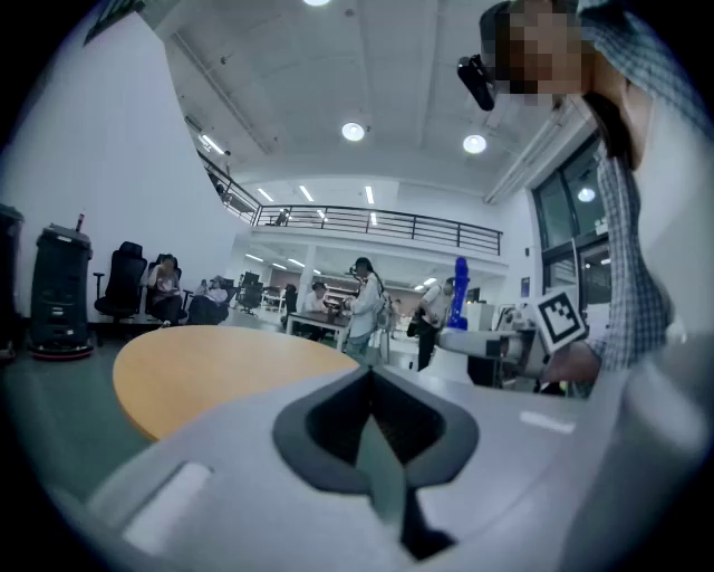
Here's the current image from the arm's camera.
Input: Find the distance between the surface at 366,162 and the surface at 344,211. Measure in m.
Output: 1.35
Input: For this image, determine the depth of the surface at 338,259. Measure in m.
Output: 4.29
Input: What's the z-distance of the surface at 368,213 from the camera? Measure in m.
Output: 3.81
